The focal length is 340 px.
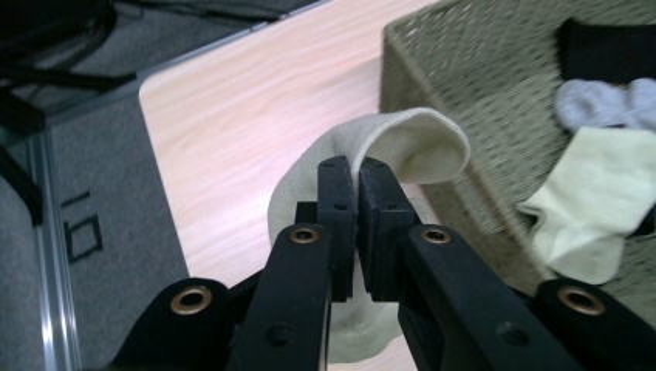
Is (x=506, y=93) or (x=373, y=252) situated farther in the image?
(x=506, y=93)

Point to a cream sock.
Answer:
(403, 139)

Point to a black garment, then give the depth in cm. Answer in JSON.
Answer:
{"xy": [607, 48], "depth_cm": 35.4}

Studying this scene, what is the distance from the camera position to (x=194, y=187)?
0.36 meters

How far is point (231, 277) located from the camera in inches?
12.67

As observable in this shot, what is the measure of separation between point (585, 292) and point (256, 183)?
31.6cm

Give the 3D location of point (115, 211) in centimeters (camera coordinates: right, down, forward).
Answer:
(-64.7, 8.0, 102.0)

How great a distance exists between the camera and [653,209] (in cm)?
28.5

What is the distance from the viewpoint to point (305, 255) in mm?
69

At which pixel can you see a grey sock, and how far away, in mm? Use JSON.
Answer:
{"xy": [607, 101], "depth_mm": 323}

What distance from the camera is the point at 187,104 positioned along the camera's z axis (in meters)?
0.39

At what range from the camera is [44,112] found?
1171 millimetres

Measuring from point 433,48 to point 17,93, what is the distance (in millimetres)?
1485

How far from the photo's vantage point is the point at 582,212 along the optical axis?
29.5cm

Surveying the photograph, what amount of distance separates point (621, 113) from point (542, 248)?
0.499 feet

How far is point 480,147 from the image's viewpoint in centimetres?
34.0

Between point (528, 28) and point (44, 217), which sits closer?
point (528, 28)

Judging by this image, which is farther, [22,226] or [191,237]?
[22,226]

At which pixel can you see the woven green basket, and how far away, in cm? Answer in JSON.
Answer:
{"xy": [455, 93], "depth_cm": 36.1}

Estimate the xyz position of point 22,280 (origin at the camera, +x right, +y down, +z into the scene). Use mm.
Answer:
(-836, 264, 915)

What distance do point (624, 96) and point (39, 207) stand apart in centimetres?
140.3
